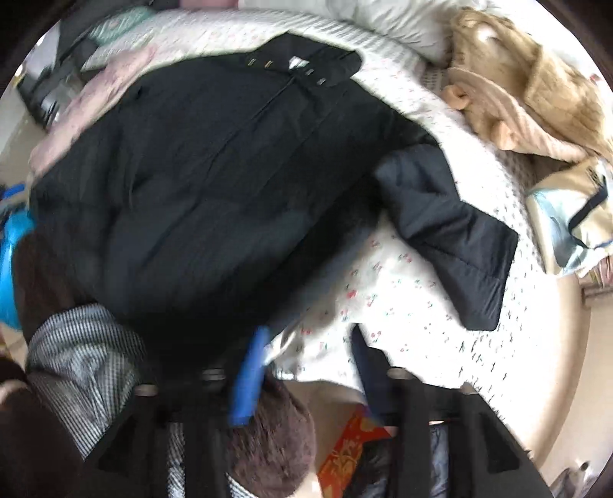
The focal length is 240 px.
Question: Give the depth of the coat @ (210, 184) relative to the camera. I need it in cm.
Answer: The camera is 35.5 centimeters from the coat @ (210, 184).

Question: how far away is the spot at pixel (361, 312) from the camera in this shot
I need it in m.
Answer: The depth is 0.300 meters.

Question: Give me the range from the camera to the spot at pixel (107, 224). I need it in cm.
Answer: Depth: 33.0 centimeters.

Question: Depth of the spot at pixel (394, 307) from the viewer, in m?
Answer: 0.300 meters.

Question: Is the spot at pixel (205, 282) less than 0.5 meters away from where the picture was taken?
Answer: yes

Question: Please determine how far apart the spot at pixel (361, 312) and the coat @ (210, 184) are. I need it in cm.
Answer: My estimate is 30.9 centimeters.

